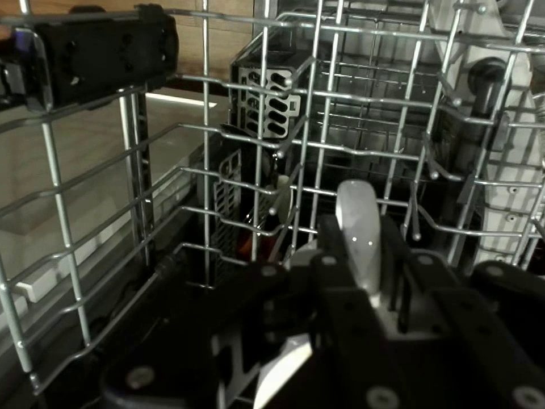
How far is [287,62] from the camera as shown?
55.0 cm

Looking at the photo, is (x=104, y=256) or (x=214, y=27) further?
(x=214, y=27)

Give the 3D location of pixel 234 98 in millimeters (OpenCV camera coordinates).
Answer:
(-49, -137, 538)

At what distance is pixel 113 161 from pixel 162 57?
3.61 inches

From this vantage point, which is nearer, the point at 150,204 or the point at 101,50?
the point at 101,50

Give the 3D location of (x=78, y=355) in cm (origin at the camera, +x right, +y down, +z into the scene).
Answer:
(-13.2, 10.3, 28.6)

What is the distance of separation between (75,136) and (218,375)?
0.623 metres

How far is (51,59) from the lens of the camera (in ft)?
0.689

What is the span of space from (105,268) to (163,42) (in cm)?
22.3

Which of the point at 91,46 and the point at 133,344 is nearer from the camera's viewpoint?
the point at 91,46

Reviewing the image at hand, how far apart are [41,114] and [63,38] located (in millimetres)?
41

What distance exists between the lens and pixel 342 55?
709mm

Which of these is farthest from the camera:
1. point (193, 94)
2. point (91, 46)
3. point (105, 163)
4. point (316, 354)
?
point (193, 94)

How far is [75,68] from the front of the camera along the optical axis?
0.760ft

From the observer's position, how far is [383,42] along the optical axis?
2.234 ft

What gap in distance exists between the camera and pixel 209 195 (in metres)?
0.388

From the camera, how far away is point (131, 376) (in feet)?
0.274

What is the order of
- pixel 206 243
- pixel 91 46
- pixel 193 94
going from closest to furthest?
pixel 91 46 → pixel 206 243 → pixel 193 94

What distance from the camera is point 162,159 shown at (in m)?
0.574

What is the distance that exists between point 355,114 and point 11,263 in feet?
1.824

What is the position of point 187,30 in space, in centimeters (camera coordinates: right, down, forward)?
(-19.2, -39.2, 94.5)

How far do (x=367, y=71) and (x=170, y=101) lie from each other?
0.379 m

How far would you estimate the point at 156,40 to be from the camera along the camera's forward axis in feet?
1.001
